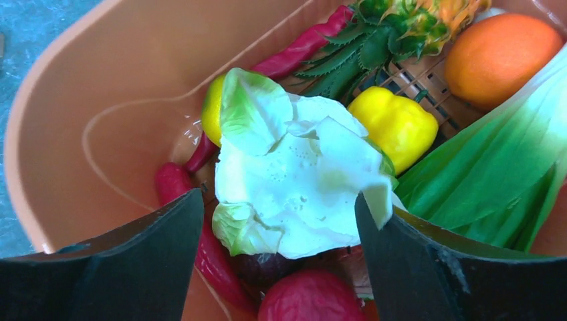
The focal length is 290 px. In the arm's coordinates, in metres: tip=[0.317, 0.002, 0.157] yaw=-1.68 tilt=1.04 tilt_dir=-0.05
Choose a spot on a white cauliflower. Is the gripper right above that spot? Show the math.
White cauliflower: at (295, 181)
Where the gripper would land: (282, 195)
Error right in the image ≈ 0.007 m
Error up in the image ≈ 0.008 m
Image right, in the arm's axes = (cos(yaw), sin(yaw)) = (cos(-1.68), sin(-1.68)) = (-0.109, -0.994)
Image up, in the arm's axes = (-sin(yaw), cos(yaw)) = (0.994, -0.109)
Move = error right × image right + error up × image up = 0.007 × (-0.109, -0.994) + 0.008 × (0.994, -0.109) = (0.007, -0.008) m
Goal = tip + move = (0.317, 0.002) + (0.007, -0.008) = (0.324, -0.006) m
Distance to move = √(0.007² + (-0.008)²) = 0.011 m
Lined up (within 0.02 m)? 0.011 < 0.02, so yes
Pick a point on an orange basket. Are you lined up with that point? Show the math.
Orange basket: at (101, 100)
Where the gripper would land: (282, 195)
Error right in the image ≈ -0.125 m
Error up in the image ≈ 0.064 m
Image right, in the arm's axes = (cos(yaw), sin(yaw)) = (cos(-1.68), sin(-1.68)) = (-0.109, -0.994)
Image up, in the arm's axes = (-sin(yaw), cos(yaw)) = (0.994, -0.109)
Move = error right × image right + error up × image up = -0.125 × (-0.109, -0.994) + 0.064 × (0.994, -0.109) = (0.077, 0.117) m
Goal = tip + move = (0.317, 0.002) + (0.077, 0.117) = (0.394, 0.119) m
Distance to move = √(0.077² + 0.117²) = 0.140 m
Lined up (within 0.02 m)? 0.140 ≥ 0.02, so no
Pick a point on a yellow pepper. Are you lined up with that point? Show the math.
Yellow pepper: at (395, 123)
Where the gripper would land: (282, 195)
Error right in the image ≈ 0.076 m
Error up in the image ≈ 0.052 m
Image right, in the arm's axes = (cos(yaw), sin(yaw)) = (cos(-1.68), sin(-1.68)) = (-0.109, -0.994)
Image up, in the arm's axes = (-sin(yaw), cos(yaw)) = (0.994, -0.109)
Move = error right × image right + error up × image up = 0.076 × (-0.109, -0.994) + 0.052 × (0.994, -0.109) = (0.043, -0.081) m
Goal = tip + move = (0.317, 0.002) + (0.043, -0.081) = (0.360, -0.079) m
Distance to move = √(0.043² + (-0.081)²) = 0.092 m
Lined up (within 0.02 m)? 0.092 ≥ 0.02, so no
